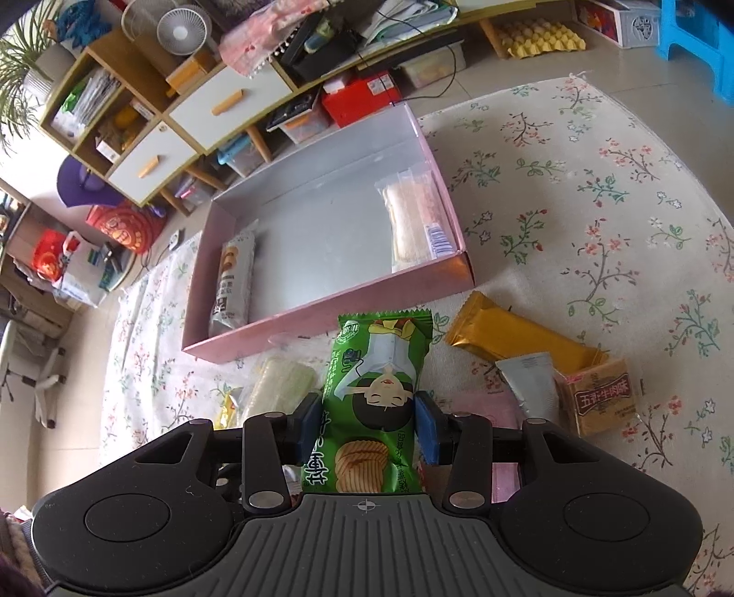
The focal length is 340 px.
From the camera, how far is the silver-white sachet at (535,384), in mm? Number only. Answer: 160
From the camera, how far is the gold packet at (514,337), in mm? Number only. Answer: 189
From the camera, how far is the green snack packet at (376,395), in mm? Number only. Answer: 127
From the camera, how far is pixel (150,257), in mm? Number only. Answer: 1242
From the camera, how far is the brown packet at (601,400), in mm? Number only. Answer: 142
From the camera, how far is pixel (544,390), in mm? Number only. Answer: 157
